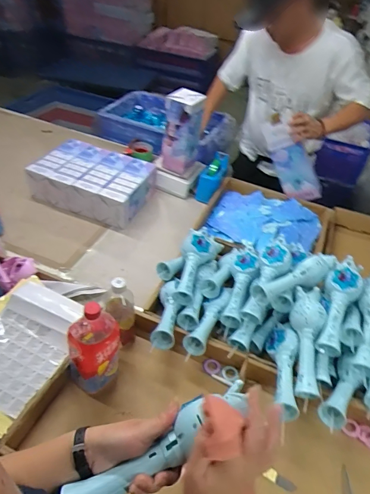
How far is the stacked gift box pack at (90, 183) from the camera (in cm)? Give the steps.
Endpoints: (27, 166), (144, 202)
True size ≈ 40.6 cm
Apparent size = √((144 − 27)² + (202 − 166)²) = 122 px
Focal length ≈ 370 px
Distance = focal length × true size / apparent size = 370 × 40.6 / 122 = 123.1 cm
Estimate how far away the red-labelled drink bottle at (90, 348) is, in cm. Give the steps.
Endpoints: (91, 300), (96, 393)
True size ≈ 18.2 cm
Apparent size = √((96 − 91)² + (393 − 300)²) = 93 px
Distance = focal length × true size / apparent size = 370 × 18.2 / 93 = 72.4 cm
